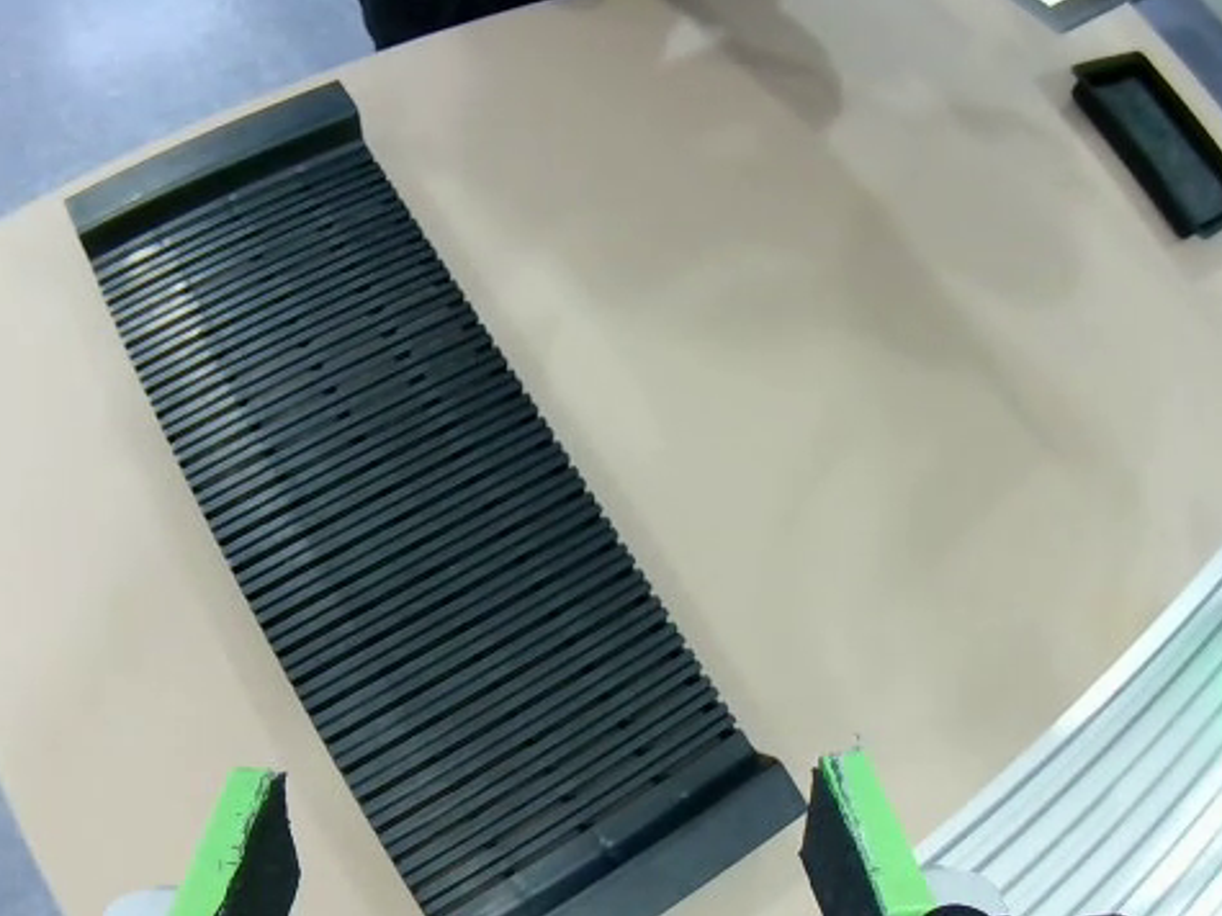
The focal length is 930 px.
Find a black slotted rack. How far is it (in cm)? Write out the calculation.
Location: (402, 536)
Endpoints: (260, 625), (557, 441)
Apparent span = √((557 - 260)² + (625 - 441)²) = 349 px
Real span ≈ 17.7 cm
Depth = focal length × real span / apparent span = 930 × 17.7 / 349 = 47.2 cm
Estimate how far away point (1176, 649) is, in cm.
70.1
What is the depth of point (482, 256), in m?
0.537
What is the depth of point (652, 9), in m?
0.626
